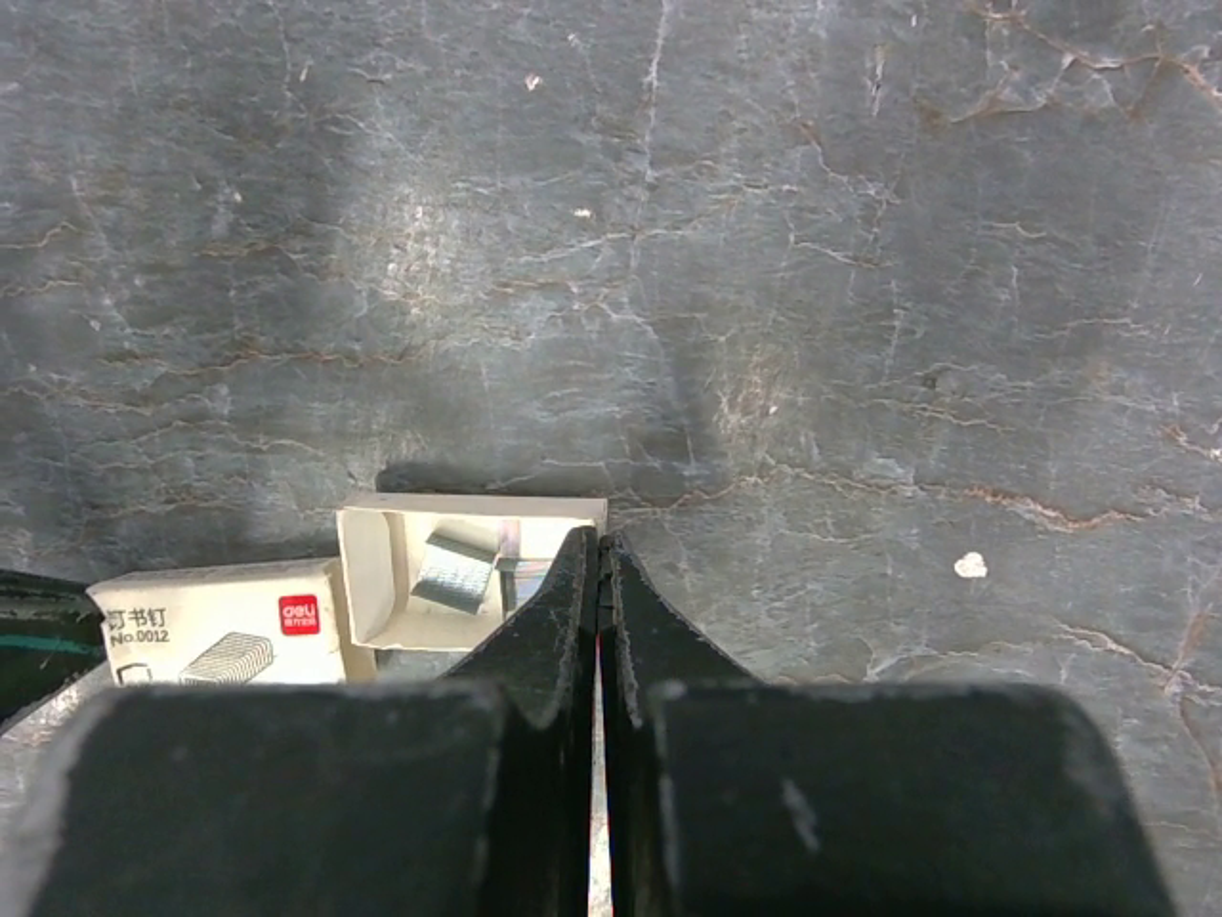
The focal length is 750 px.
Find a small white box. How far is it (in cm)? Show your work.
Position in the image: (249, 621)
Endpoints: (105, 636), (347, 619)
Size in the image = sqrt((347 - 105)^2 + (636 - 619)^2) = 243 px
Real size ≈ 5.3 cm
Depth = focal length * real size / size in the image = 750 * 5.3 / 243 = 16.4 cm
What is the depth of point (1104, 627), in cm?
16.7
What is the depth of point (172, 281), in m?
0.155
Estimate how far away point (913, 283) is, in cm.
15.0
